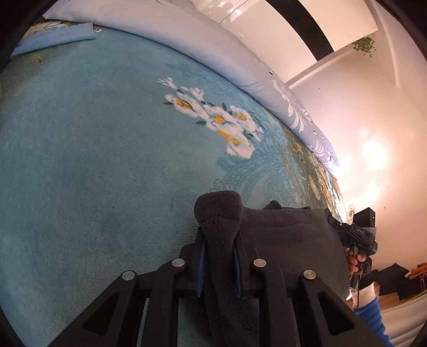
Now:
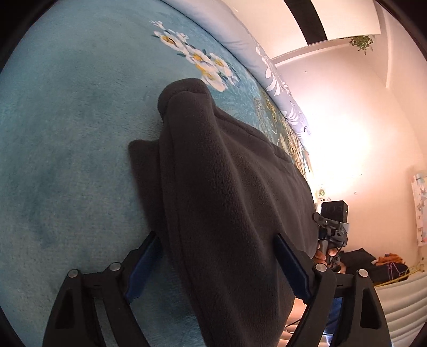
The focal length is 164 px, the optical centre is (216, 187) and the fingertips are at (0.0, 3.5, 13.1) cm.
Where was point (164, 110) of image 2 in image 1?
[201, 236]
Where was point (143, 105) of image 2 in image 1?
[172, 218]
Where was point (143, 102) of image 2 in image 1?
[172, 213]
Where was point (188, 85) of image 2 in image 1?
[219, 207]
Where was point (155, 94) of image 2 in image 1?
[182, 198]
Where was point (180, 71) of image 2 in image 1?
[203, 149]
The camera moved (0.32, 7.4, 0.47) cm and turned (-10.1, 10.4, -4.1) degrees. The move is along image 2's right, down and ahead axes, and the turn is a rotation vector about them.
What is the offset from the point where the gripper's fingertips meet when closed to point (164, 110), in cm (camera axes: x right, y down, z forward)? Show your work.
Match in image 1: (201, 236)
Lens distortion: too large to triangulate
Depth by eye ≈ 11.8 cm
Right of the camera ≈ -4.2 cm
Down from the camera ≈ -6.3 cm
From the fingertips = (right, down, depth) − fingertips = (-4.2, -6.3, 11.8) − (0.0, 3.5, 13.1) = (-4.2, -9.8, -1.3) cm
Between the fingers? no
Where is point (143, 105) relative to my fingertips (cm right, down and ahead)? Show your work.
Match in image 1: (172, 218)
Lens distortion: too large to triangulate
Depth by eye ≈ 12.4 cm
Right of the camera ≈ -6.5 cm
Down from the camera ≈ -7.4 cm
From the fingertips = (right, down, depth) − fingertips = (-6.5, -7.4, 12.4) − (0.0, 3.5, 13.1) = (-6.5, -10.9, -0.7) cm
Between the fingers? no
